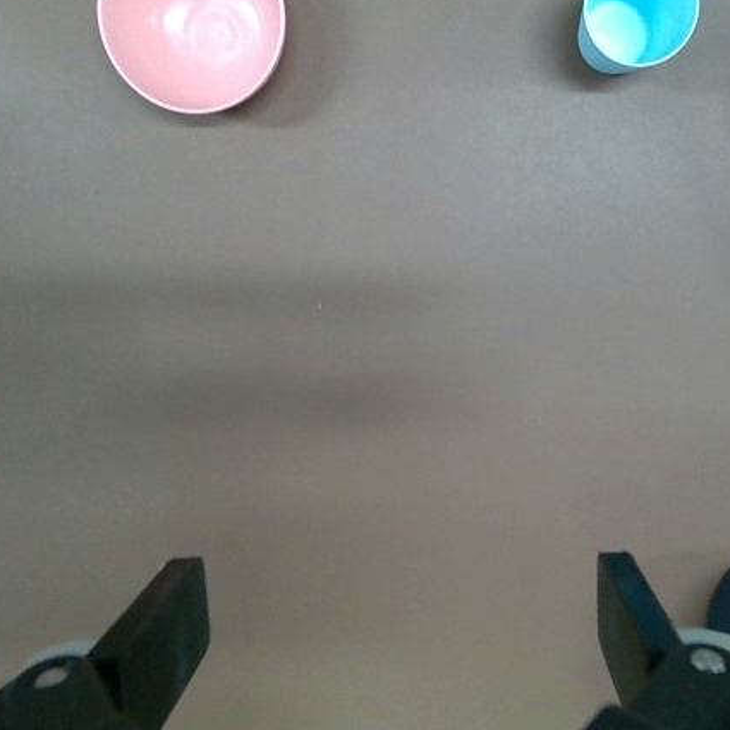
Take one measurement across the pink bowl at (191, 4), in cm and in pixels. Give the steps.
Actual size ≈ 13.2 cm
Edge pixels: (98, 12), (284, 12)
Size in the image = 284 − 98 = 186 px
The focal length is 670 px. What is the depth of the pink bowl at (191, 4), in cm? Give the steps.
Depth = focal length × actual size / size in the image = 670 × 13.2 / 186 = 47.5 cm
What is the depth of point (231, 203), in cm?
54.0
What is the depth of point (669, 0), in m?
0.466
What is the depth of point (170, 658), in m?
0.129
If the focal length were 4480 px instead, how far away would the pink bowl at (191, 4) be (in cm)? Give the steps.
Depth = focal length × actual size / size in the image = 4480 × 13.2 / 186 = 317.9 cm
